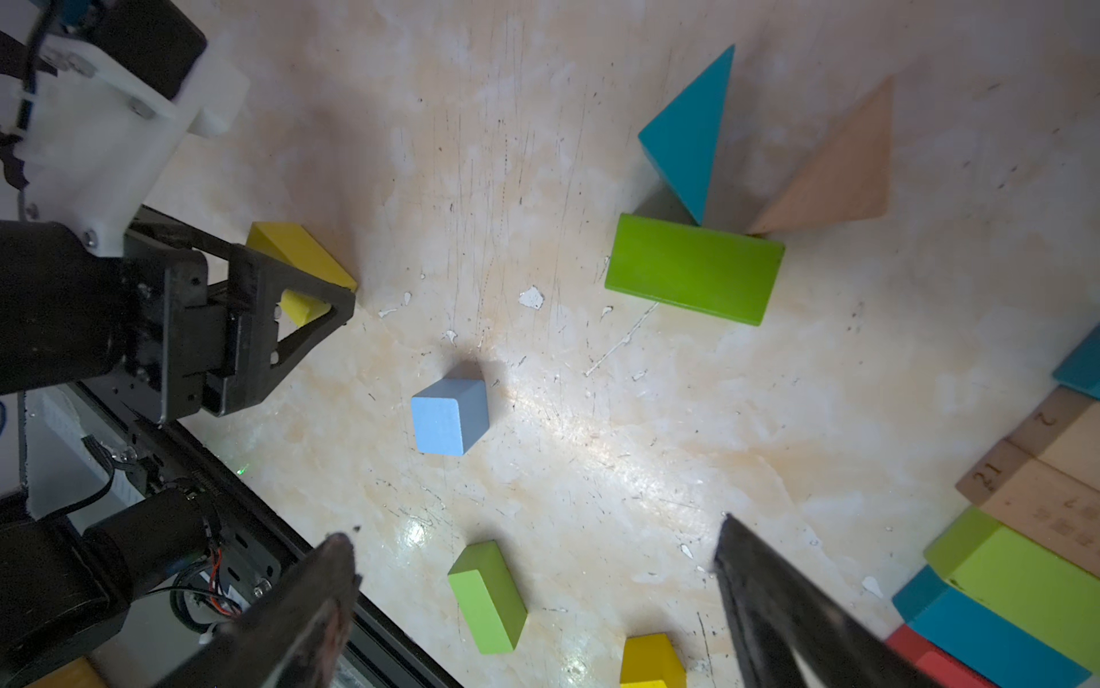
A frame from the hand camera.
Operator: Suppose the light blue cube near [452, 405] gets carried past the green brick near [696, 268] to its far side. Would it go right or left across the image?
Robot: Right.
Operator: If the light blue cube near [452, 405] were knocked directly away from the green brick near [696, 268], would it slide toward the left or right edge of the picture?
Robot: Left.
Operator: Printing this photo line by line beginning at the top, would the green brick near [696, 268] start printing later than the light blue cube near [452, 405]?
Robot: No.
